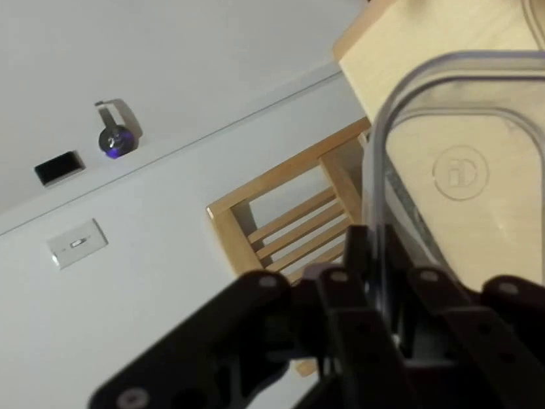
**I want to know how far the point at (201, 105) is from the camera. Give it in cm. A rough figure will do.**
137 cm

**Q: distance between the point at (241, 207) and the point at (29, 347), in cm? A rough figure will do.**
62 cm

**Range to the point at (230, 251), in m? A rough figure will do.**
1.25 m

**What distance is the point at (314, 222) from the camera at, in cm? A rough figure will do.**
131 cm

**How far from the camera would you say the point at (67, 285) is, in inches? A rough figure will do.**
47 in

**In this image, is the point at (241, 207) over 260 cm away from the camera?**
no

